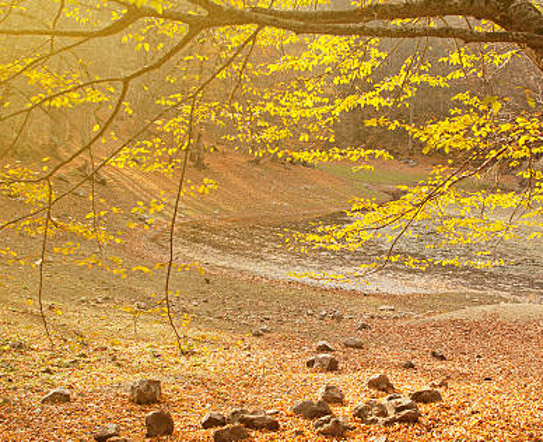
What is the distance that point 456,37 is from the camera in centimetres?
325

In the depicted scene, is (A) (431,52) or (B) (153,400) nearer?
(B) (153,400)

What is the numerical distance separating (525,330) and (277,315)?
16.2 feet

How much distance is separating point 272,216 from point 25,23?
40.3 feet

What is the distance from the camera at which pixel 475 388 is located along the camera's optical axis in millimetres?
7099

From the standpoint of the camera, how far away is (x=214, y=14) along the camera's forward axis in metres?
3.41

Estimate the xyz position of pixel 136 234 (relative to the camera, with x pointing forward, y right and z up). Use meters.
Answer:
(21.98, -4.70, -0.49)

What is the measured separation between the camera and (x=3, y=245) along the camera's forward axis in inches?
639

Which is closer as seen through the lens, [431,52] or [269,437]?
[269,437]

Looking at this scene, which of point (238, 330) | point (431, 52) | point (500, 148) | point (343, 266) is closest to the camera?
point (500, 148)

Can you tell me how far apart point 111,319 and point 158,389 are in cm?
416

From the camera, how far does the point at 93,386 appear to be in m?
7.40

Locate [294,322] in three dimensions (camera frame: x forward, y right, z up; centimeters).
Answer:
(1220, 47, -204)

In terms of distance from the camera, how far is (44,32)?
3237mm

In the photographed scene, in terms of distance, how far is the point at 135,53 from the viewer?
31.4 m

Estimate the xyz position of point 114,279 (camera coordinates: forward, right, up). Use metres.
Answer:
(14.35, -3.59, -1.35)

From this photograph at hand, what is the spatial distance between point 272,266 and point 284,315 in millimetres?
5864

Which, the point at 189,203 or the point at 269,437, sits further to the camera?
the point at 189,203

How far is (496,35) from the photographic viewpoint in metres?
3.23

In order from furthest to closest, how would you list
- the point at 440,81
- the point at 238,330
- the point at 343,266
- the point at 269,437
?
the point at 343,266
the point at 238,330
the point at 440,81
the point at 269,437

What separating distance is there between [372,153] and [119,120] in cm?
2815

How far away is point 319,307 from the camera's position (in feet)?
45.1

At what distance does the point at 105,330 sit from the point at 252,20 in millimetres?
7753
